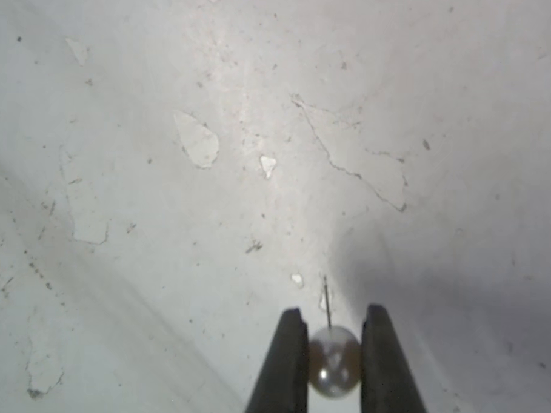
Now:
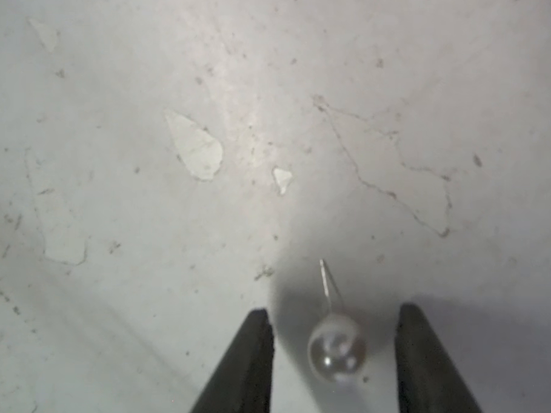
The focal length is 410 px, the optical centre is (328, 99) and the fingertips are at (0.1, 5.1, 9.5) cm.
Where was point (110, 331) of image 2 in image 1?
[126, 302]
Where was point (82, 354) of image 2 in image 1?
[103, 324]
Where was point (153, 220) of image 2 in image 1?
[163, 203]
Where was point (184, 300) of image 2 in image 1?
[188, 273]
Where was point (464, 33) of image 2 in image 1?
[410, 39]
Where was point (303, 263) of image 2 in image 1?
[287, 237]
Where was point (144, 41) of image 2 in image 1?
[156, 53]
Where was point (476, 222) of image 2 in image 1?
[428, 198]
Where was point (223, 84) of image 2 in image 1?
[219, 87]
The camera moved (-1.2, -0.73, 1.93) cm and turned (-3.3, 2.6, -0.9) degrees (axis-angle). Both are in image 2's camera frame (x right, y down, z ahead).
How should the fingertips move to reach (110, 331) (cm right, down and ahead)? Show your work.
In image 1: (126, 302)
Lens distortion: small
With the camera's turn undone = (126, 302) rotated by (3.3, -2.6, 0.9) degrees = (105, 274)
Shift in y = 274 - 331 = -57 px
Pixels from centre = 274 - 99 = 175 px
Depth = (focal length · move down - pixels from centre · move ahead) / shift = (410 · (-0.73) - 175 · 1.93) / (-57) = (-299.3 - 337.75) / (-57) = -637.05 / (-57) = 11.2 cm
Right of the camera ≈ -6.0 cm
Down from the camera ≈ 5.9 cm
Offset = (right, down, depth) - fingertips = (-6.0, 5.9, 11.2) - (0.1, 5.1, 9.5) = (-6.1, 0.8, 1.7) cm
Between the fingers? no
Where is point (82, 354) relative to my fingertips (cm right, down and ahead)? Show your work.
In image 1: (103, 324)
Lens distortion: small
With the camera's turn undone = (103, 324) rotated by (3.3, -2.6, 0.9) degrees = (82, 296)
Shift in y = 296 - 354 = -58 px
Pixels from centre = 296 - 99 = 197 px
Depth = (focal length · move down - pixels from centre · move ahead) / shift = (410 · (-0.73) - 197 · 1.93) / (-58) = (-299.3 - 380.21) / (-58) = -679.51 / (-58) = 11.7 cm
Right of the camera ≈ -7.1 cm
Down from the camera ≈ 6.8 cm
Offset = (right, down, depth) - fingertips = (-7.1, 6.8, 11.7) - (0.1, 5.1, 9.5) = (-7.2, 1.7, 2.2) cm
Between the fingers? no
